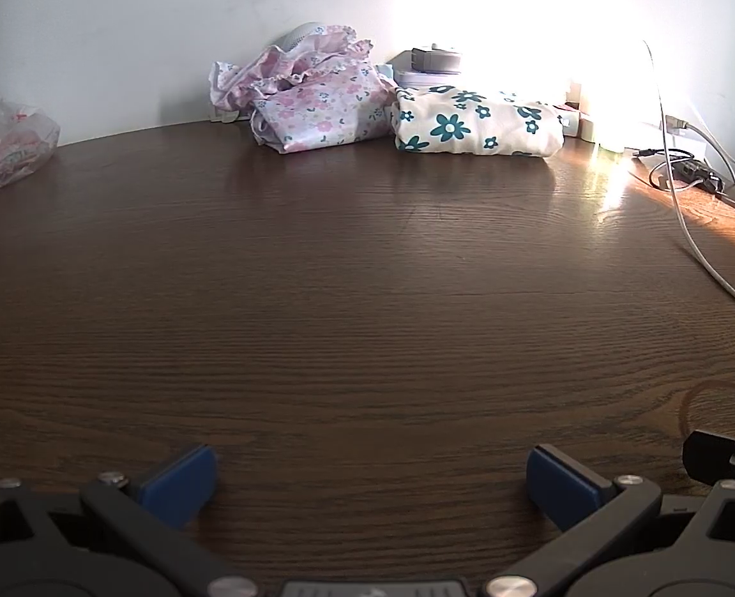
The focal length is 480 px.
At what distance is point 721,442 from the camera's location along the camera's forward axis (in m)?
0.124

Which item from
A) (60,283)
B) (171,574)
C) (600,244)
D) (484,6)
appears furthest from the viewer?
(484,6)

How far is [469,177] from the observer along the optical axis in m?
0.409

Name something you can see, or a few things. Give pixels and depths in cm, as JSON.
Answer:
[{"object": "crumpled pink floral garment", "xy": [309, 96], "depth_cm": 47.9}, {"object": "dark wooden table", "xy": [347, 287], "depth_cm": 25.7}]

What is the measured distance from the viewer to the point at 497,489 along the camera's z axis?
15.0 centimetres

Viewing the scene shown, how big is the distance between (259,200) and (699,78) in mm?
752

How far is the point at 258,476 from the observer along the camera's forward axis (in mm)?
155

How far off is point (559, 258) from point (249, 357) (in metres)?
0.202

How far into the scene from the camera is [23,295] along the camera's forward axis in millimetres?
257

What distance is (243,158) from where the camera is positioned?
460mm

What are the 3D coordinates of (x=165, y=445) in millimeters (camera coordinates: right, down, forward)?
(-78, 55, 164)

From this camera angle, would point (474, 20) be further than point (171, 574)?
Yes

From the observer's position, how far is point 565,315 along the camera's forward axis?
0.236 metres

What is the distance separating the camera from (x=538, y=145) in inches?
17.55

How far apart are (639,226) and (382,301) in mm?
244

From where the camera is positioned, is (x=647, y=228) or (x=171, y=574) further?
(x=647, y=228)

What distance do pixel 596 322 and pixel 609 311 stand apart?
0.016 metres

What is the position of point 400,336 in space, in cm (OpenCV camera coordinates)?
(1.5, 1.8, 22.1)
